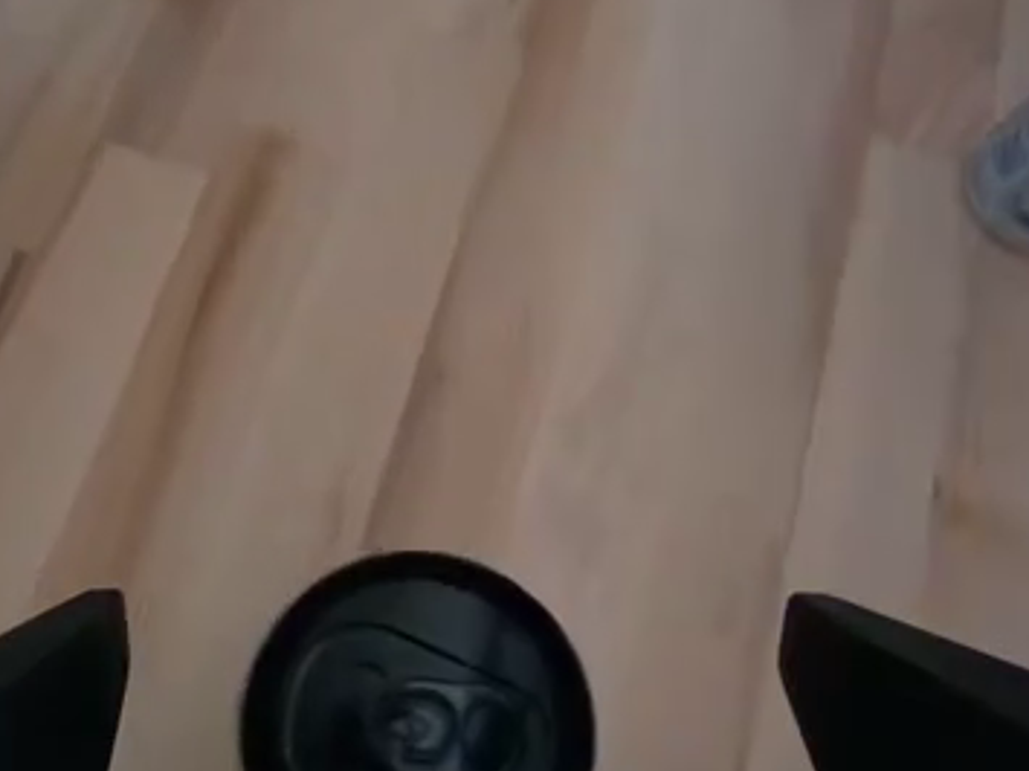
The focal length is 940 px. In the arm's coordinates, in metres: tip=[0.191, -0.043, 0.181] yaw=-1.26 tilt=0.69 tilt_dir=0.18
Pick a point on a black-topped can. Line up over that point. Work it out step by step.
Black-topped can: pixel (413, 726)
Spot straight below the gripper: (427, 682)
Gap right in the image ≈ -0.002 m
Gap up in the image ≈ -0.007 m
Image right, in the arm's axes = (cos(yaw), sin(yaw)) = (cos(-1.26), sin(-1.26)) = (0.306, -0.952)
Image up, in the arm's axes = (-sin(yaw), cos(yaw)) = (0.952, 0.306)
Move = gap right × image right + gap up × image up = -0.002 × (0.306, -0.952) + (-0.007) × (0.952, 0.306) = (-0.007, 0.000) m
New position = tip + move = (0.191, -0.043) + (-0.007, 0.000) = (0.184, -0.043) m
Length of the move = √((-0.007)² + 0.000²) = 0.007 m
Lined up before the move (within 0.02 m)? 0.007 < 0.02, so yes
